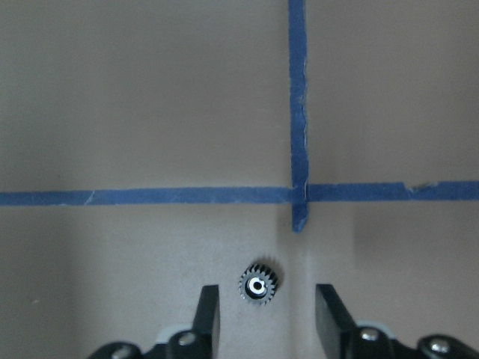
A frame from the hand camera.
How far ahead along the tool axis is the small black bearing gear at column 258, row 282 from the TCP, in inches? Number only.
1.8

